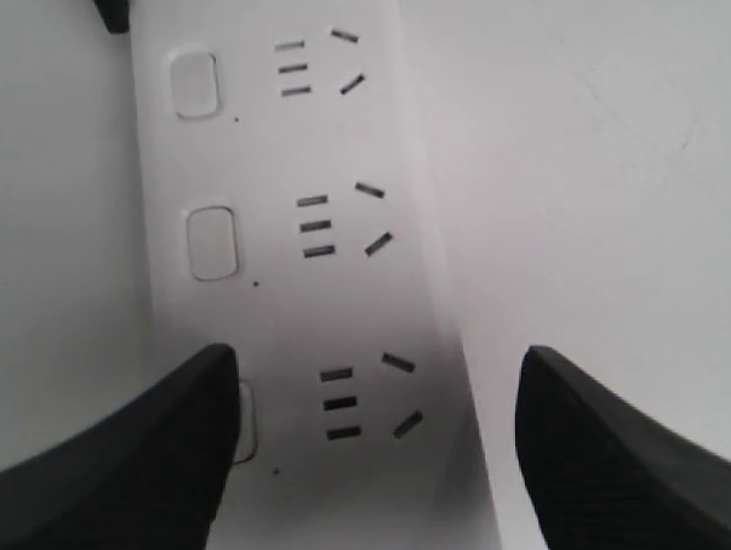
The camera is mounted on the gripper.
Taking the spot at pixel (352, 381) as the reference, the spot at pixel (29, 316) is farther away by 3.4 cm.
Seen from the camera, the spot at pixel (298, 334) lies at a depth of 14.0 cm.
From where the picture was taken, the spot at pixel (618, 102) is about 17.4 cm away.
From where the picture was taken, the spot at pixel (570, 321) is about 16.4 cm away.
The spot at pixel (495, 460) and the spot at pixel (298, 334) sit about 6.3 cm from each other.
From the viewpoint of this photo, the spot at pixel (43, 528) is 5.6 cm away.
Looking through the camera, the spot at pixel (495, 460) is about 15.8 cm away.
